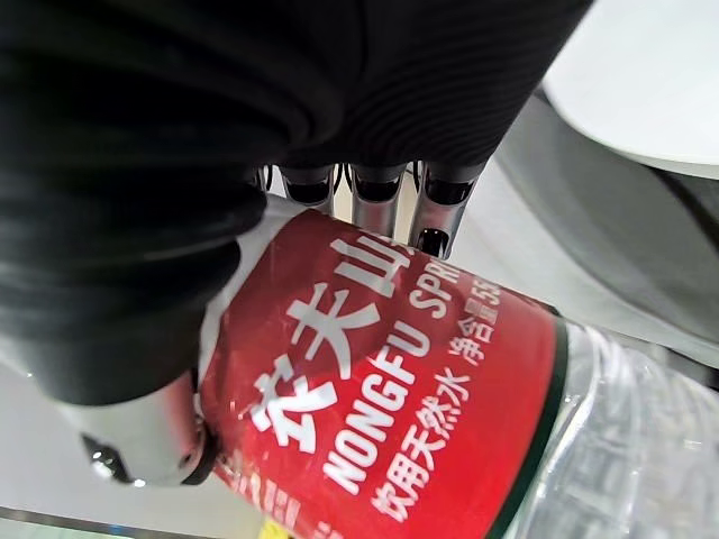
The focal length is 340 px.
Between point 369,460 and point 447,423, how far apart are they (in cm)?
1.9

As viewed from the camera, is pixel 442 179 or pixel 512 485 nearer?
pixel 512 485

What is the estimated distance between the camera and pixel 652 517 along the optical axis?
67mm

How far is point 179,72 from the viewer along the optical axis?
0.038 m

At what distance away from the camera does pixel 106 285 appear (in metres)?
0.048

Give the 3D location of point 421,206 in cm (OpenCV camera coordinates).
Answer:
(2.8, -2.9, 13.0)

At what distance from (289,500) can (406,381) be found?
37mm

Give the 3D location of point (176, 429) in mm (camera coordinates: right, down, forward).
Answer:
(-37, 32, 73)

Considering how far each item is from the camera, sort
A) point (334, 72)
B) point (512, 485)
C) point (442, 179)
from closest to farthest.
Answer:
point (334, 72), point (512, 485), point (442, 179)

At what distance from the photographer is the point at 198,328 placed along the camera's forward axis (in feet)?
0.211

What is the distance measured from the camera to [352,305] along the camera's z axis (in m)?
0.083

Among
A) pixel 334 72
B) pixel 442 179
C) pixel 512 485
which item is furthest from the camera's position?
pixel 442 179

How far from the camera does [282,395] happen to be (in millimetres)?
78

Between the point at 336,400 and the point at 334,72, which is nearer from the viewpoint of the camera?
the point at 334,72

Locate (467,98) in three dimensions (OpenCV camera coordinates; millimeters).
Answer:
(21, -33, 60)

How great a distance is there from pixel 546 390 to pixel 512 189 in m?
0.322

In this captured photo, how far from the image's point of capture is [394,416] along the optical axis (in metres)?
0.074

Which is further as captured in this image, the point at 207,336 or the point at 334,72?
the point at 207,336

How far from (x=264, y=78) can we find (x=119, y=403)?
6.2cm

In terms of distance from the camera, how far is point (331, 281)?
8.5 centimetres

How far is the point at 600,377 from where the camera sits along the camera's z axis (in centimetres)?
7.9

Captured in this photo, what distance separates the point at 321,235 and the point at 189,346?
0.044 m

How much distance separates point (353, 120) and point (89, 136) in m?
0.041
